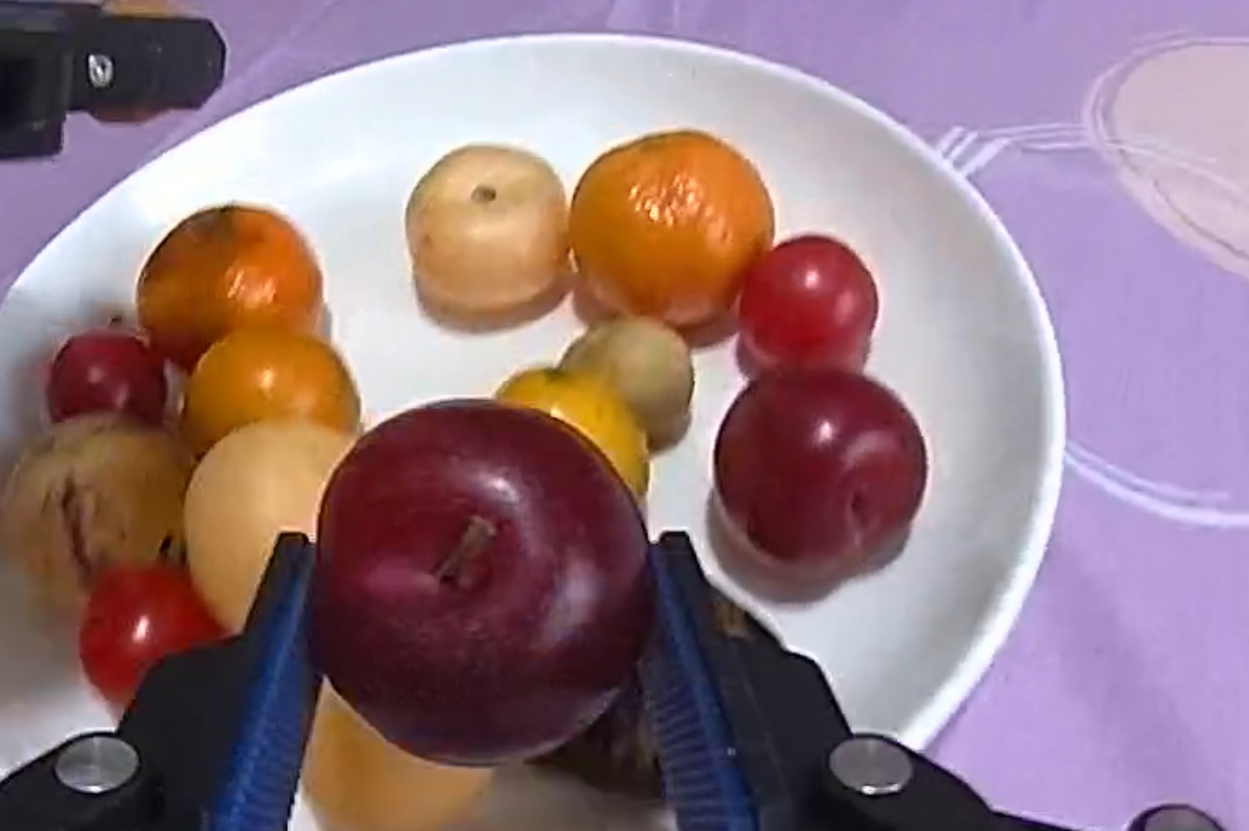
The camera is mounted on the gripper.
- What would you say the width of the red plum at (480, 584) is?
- 3.5 cm
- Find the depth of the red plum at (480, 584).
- 10.1 cm
